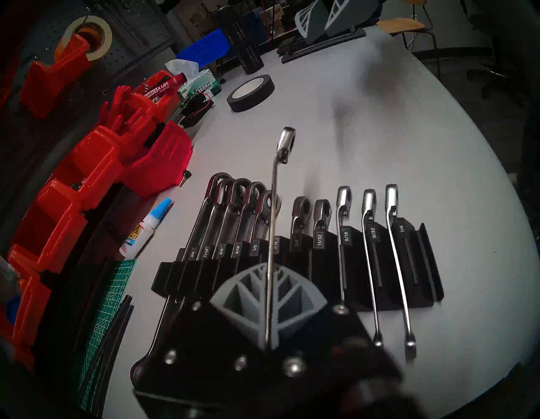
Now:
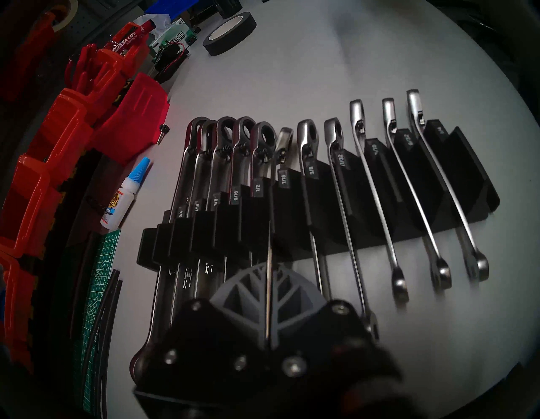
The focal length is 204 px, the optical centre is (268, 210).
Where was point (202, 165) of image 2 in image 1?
[216, 216]
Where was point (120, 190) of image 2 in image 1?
[141, 224]
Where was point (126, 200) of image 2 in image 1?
[146, 234]
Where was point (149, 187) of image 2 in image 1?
[167, 226]
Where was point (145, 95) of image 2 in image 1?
[172, 142]
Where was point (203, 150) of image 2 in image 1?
[219, 203]
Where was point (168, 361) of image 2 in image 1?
on the gripper
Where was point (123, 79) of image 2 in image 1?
[154, 124]
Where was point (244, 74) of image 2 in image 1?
[260, 136]
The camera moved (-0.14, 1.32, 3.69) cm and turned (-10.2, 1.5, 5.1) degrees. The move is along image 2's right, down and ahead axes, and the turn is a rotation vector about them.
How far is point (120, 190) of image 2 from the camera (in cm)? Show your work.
In image 1: (141, 224)
Lens distortion: too large to triangulate
Depth: about 25.3 cm
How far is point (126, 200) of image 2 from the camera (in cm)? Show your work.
In image 1: (146, 234)
Lens distortion: too large to triangulate
Depth: about 25.4 cm
